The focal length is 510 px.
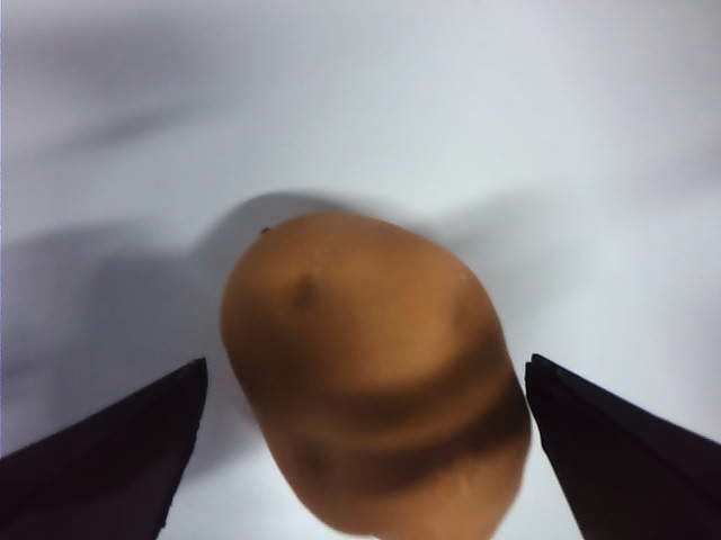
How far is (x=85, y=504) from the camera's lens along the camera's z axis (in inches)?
3.28

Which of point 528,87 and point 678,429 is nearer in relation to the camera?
point 678,429

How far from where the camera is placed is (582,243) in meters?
0.19

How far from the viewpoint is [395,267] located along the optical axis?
0.12 m

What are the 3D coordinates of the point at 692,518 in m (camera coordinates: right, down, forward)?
(0.049, 0.037, 0.077)

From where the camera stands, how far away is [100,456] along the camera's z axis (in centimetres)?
8.7

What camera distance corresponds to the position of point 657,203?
19.2 centimetres

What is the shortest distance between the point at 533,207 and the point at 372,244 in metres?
0.09

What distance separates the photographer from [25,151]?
0.499ft

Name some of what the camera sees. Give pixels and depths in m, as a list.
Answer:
- potato (372, 378): 0.113 m

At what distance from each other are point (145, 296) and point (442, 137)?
111 millimetres

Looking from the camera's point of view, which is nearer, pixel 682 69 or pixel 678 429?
pixel 678 429

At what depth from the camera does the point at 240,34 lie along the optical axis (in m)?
0.17

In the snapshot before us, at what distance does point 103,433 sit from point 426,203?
0.12 meters

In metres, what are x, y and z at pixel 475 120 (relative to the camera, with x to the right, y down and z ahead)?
(0.038, -0.053, 0.180)

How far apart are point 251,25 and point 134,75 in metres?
0.04

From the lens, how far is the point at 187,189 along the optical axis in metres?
0.16

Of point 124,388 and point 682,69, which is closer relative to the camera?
point 124,388
